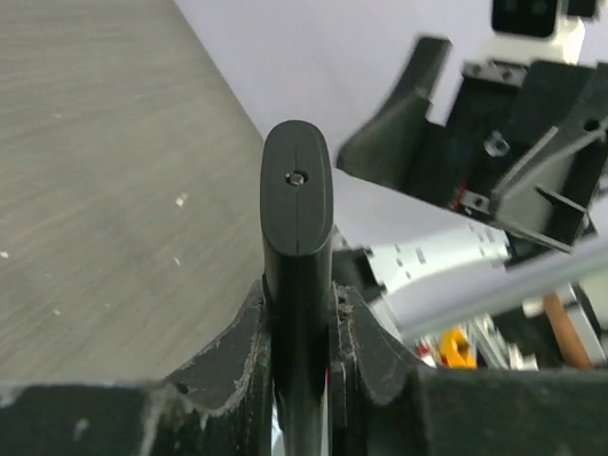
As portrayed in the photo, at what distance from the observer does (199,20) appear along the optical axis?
843mm

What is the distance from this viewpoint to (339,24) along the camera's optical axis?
786 mm

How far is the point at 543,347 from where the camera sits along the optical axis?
4.677 feet

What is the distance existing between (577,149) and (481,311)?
71.5 centimetres

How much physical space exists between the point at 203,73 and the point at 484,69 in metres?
0.571

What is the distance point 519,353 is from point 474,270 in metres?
0.721

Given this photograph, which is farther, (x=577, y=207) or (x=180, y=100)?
(x=180, y=100)

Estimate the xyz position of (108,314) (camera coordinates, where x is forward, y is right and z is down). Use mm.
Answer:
(459, -180, 79)

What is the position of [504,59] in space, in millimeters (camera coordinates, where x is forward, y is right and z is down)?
(310, 128, -108)

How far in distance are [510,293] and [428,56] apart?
0.682 meters

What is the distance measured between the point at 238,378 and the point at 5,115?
48.6 centimetres

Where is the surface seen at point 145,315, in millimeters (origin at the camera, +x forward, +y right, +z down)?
(493, -156, 87)

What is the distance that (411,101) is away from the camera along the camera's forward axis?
28.8 cm

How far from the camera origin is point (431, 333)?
3.080 ft

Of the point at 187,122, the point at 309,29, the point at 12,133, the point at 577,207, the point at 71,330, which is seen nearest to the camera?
the point at 577,207

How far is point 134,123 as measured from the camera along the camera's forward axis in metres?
0.602

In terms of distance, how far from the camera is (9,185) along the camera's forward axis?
0.434 meters

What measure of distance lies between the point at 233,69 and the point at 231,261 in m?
0.386

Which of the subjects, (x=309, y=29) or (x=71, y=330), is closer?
(x=71, y=330)

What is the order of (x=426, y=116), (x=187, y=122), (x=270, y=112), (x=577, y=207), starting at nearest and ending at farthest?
(x=577, y=207) < (x=426, y=116) < (x=187, y=122) < (x=270, y=112)

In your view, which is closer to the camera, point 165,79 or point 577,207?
point 577,207

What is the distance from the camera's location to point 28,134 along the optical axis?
1.542 feet

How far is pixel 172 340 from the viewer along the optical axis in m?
0.507
